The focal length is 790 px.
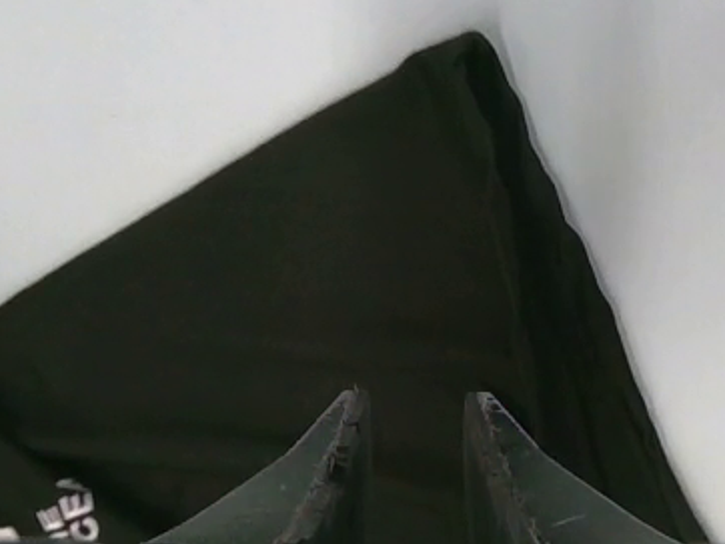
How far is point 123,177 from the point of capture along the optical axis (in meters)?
0.330

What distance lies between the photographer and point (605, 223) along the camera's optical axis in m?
0.252

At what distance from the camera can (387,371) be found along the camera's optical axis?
0.937 ft

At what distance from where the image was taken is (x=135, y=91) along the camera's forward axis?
324 mm

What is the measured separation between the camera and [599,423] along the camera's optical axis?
9.99 inches

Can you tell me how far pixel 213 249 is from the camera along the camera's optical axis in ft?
1.027

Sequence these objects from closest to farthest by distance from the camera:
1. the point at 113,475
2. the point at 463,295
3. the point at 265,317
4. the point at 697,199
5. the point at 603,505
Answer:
the point at 603,505 → the point at 697,199 → the point at 463,295 → the point at 265,317 → the point at 113,475

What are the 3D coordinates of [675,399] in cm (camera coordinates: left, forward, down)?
(-10.2, 24.7, 4.1)

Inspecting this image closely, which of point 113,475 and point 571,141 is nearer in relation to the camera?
point 571,141

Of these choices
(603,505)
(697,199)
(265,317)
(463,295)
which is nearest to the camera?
(603,505)

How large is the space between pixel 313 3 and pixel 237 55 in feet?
0.118

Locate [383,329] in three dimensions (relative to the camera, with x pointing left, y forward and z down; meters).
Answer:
(-0.008, 0.285, 0.021)

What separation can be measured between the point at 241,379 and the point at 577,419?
13.2 cm

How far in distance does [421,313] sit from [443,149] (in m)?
0.058

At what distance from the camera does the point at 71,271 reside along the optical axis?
345 millimetres

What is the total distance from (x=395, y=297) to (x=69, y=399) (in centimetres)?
16.2

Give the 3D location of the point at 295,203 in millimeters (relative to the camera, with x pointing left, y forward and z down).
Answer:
(24, 296, -25)

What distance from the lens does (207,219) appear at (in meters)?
0.314

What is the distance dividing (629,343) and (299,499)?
18.6 centimetres

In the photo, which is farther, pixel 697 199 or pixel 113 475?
pixel 113 475

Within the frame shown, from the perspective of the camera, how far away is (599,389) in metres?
0.253

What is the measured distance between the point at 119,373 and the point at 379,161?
0.483 ft

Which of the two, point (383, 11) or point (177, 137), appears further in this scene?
point (177, 137)
